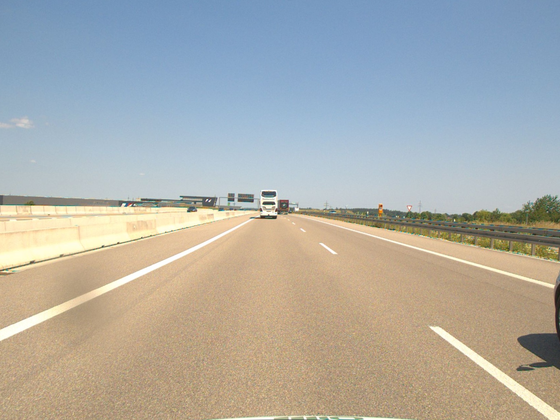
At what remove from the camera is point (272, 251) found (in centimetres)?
2002

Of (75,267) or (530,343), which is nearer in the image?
(530,343)

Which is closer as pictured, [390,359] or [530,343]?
[390,359]

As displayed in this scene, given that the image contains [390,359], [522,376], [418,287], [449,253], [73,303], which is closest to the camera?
[522,376]

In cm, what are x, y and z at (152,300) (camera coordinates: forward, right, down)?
(937, -211, 143)

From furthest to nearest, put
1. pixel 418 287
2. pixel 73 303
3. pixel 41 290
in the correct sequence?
pixel 418 287 > pixel 41 290 > pixel 73 303

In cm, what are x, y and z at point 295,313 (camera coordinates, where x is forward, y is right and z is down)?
(830, 24, 144)

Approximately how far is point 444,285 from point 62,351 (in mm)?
7943

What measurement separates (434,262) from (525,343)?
10305 millimetres

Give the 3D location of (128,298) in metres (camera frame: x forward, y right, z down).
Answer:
(9.52, -2.53, 1.42)

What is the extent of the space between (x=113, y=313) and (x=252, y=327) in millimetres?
2214

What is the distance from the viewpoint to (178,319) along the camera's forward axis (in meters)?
7.84

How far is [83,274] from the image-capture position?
41.9 ft

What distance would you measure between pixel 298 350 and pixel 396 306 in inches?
127

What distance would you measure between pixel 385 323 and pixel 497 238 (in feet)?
66.1

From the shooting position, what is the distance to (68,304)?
896cm

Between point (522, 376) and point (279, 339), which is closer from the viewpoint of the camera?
point (522, 376)

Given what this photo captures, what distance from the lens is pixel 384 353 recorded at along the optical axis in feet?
19.7

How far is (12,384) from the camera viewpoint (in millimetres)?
4929

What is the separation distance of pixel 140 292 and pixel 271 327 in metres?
3.76

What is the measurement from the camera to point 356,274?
530 inches

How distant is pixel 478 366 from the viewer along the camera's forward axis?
5.67 metres

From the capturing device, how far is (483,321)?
25.8ft
